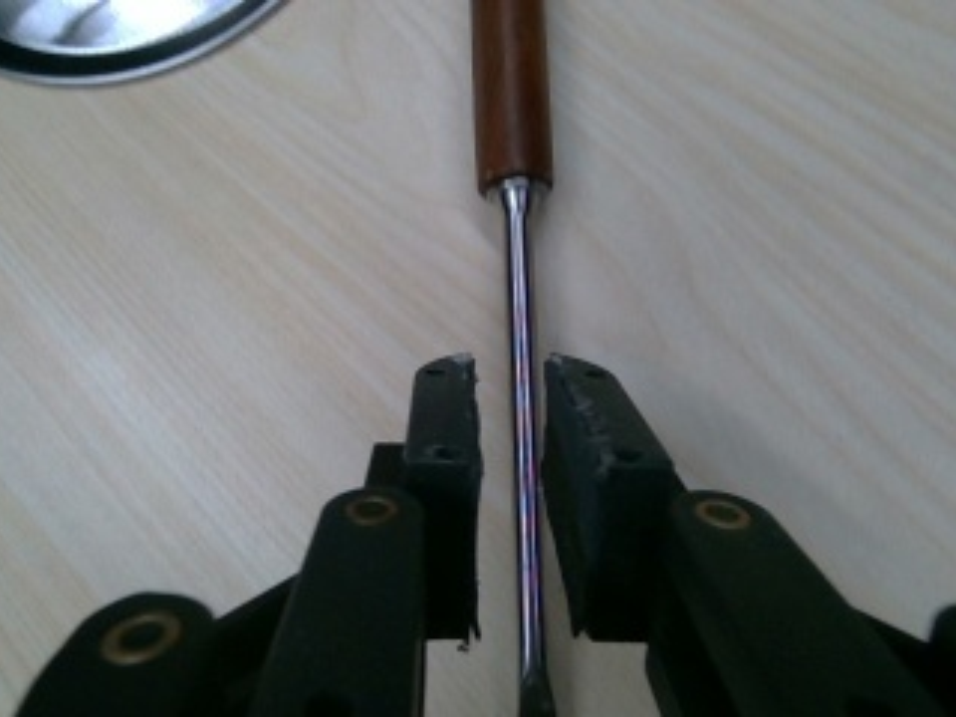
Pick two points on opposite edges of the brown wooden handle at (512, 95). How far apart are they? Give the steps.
Physical span: about 1.6 cm
Opposite edges: (476, 97), (548, 94)
Span in the image = sqrt((548 - 476)^2 + (97 - 94)^2) = 72 px
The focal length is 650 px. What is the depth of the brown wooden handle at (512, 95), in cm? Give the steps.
Depth = focal length * physical span / span in the image = 650 * 1.6 / 72 = 14.4 cm
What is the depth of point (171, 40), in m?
0.173
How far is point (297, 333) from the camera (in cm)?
15.7
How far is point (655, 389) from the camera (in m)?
0.146
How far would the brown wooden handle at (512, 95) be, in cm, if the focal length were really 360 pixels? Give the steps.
Depth = focal length * physical span / span in the image = 360 * 1.6 / 72 = 8.0 cm
